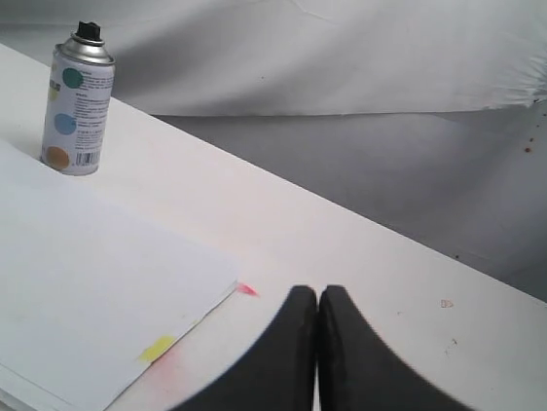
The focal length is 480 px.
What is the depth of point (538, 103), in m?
0.84
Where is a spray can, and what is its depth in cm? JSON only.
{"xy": [77, 105], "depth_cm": 49.1}
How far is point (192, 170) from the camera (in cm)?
65.2
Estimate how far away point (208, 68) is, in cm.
100.8
